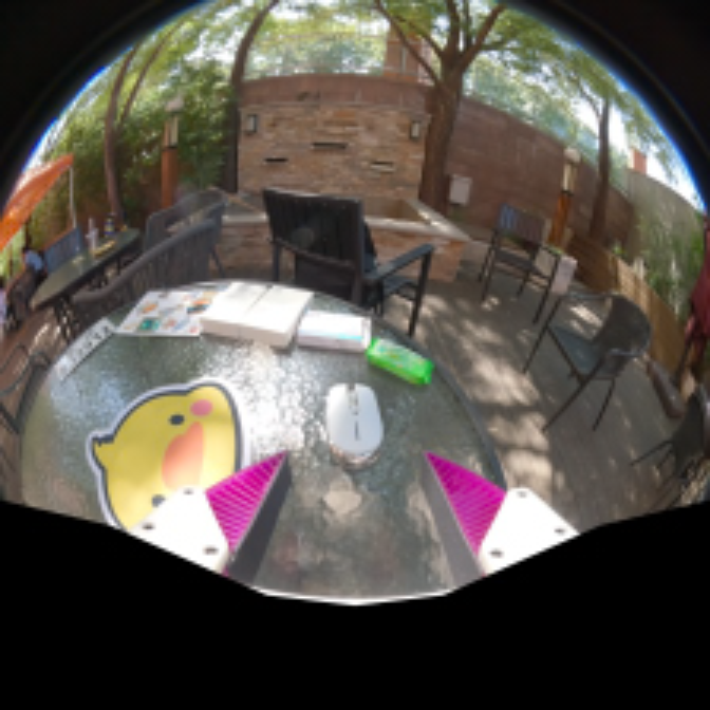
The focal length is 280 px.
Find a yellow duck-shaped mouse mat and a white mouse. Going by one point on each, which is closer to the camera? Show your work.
Yellow duck-shaped mouse mat: pixel (166, 442), depth ≈ 24.5 cm
White mouse: pixel (353, 416), depth ≈ 28.4 cm
Depths: 24.5 < 28.4
Answer: yellow duck-shaped mouse mat
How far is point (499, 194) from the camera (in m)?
3.487
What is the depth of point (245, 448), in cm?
26.1
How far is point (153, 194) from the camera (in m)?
2.726
